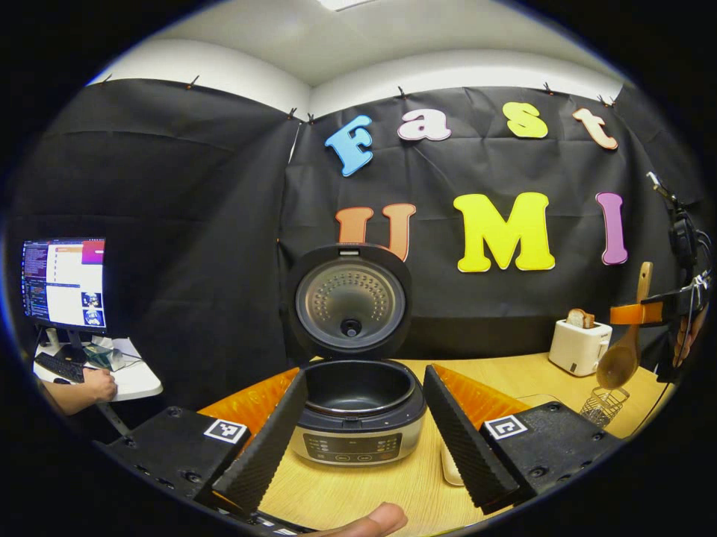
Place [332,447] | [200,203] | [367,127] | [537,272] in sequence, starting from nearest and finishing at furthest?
[332,447]
[537,272]
[200,203]
[367,127]

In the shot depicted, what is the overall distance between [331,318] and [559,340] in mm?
651

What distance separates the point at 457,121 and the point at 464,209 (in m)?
0.45

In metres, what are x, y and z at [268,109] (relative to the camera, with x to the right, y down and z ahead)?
(-0.465, -0.912, 0.869)

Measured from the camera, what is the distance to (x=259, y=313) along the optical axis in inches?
36.33

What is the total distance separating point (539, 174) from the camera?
1.849 feet

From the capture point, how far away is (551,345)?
0.51m

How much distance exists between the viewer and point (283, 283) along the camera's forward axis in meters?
0.98

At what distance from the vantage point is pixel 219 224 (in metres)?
0.79

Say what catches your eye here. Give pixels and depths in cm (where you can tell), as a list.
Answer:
- monitor [64,284]
- wire chopstick holder [604,406]
- rice cooker [358,418]: 22.4 cm
- white toaster [578,344]
- wooden spoon [622,358]

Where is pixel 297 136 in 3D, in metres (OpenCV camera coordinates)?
(-0.333, -0.804, 1.052)

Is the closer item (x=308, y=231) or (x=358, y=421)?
(x=358, y=421)

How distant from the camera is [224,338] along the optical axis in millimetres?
795

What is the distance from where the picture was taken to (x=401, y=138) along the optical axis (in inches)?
32.03

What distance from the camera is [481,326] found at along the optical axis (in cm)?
66.1

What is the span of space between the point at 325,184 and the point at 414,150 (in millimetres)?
415

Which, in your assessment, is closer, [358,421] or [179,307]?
[358,421]

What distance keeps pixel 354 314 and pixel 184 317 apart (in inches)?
27.44
